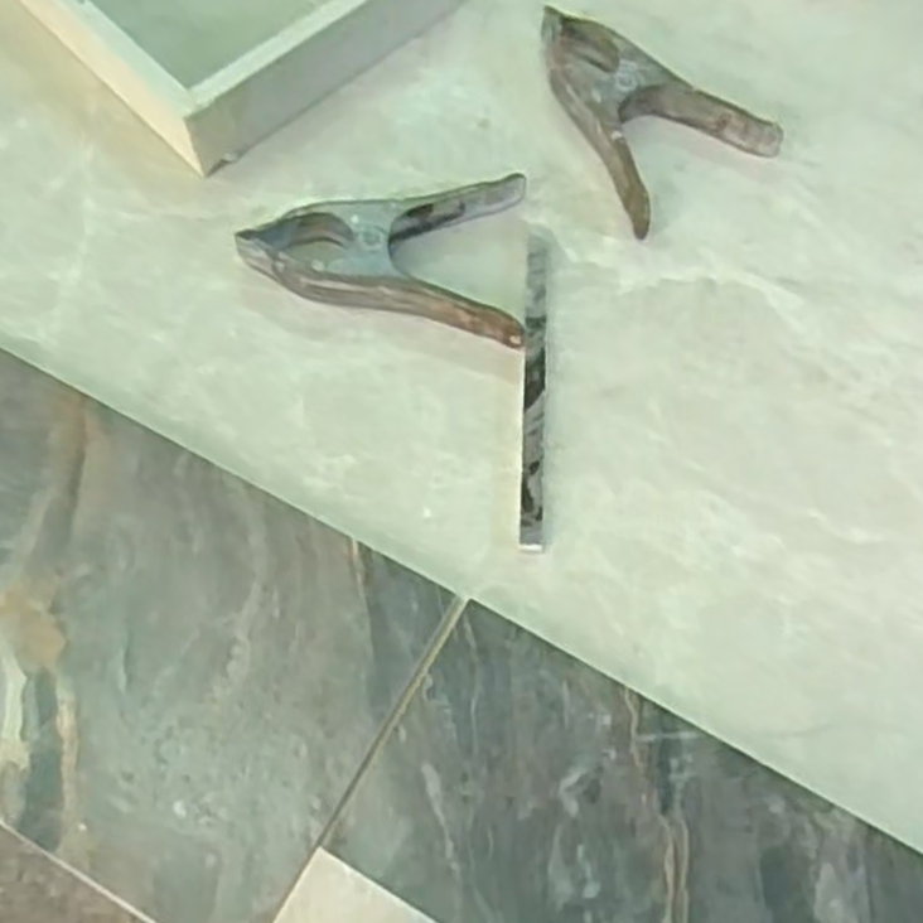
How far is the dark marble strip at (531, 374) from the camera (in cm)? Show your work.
Opposite edges: (539, 237), (531, 549)
Physical span ≈ 17.0 cm
Span in pixels = sqrt((539 - 531)^2 + (549 - 237)^2) = 312 px
Focal length ≈ 980 px
Distance = focal length * physical span / span in pixels = 980 * 17.0 / 312 = 53.4 cm
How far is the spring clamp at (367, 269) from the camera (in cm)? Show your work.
Opposite edges: (235, 235), (522, 345)
Physical span ≈ 17.4 cm
Span in pixels = sqrt((522 - 235)^2 + (345 - 235)^2) = 307 px
Distance = focal length * physical span / span in pixels = 980 * 17.4 / 307 = 55.5 cm
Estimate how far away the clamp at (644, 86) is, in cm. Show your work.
Opposite edges: (545, 6), (778, 151)
Physical span ≈ 16.8 cm
Span in pixels = sqrt((778 - 545)^2 + (151 - 6)^2) = 274 px
Distance = focal length * physical span / span in pixels = 980 * 16.8 / 274 = 60.1 cm
